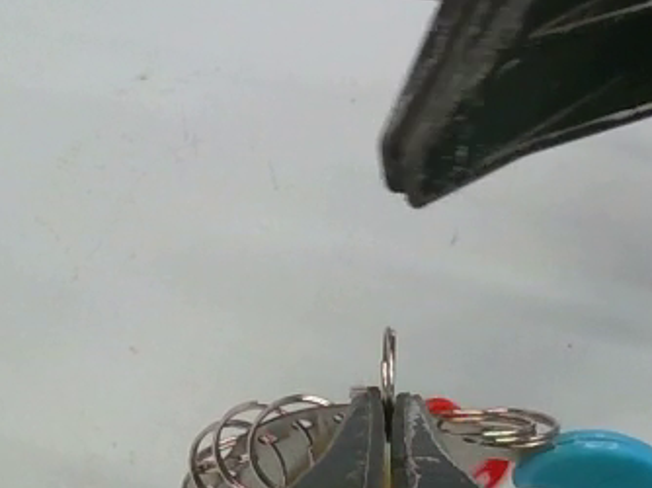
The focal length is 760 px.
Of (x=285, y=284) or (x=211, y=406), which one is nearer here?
(x=211, y=406)

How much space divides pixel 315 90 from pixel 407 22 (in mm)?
119

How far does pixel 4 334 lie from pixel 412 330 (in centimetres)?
25.6

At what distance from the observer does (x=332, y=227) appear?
52.4 cm

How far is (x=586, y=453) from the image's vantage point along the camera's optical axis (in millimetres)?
176

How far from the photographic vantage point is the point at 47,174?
23.36 inches

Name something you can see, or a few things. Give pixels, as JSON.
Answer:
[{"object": "key", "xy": [442, 410]}]

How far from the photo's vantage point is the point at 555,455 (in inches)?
6.94

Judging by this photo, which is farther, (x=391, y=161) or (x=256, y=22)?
(x=256, y=22)

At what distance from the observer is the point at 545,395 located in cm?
41.6

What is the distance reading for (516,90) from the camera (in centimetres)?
14.4

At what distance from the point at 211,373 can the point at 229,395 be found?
0.019m

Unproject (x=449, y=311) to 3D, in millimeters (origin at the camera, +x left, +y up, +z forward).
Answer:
(-76, -42, 463)

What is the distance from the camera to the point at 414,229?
513mm

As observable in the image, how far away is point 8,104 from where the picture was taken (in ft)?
2.155

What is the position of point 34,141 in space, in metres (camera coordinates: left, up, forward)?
(0.225, 0.078, 0.622)

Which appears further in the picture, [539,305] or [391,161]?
[539,305]

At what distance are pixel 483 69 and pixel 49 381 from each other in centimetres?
39.5
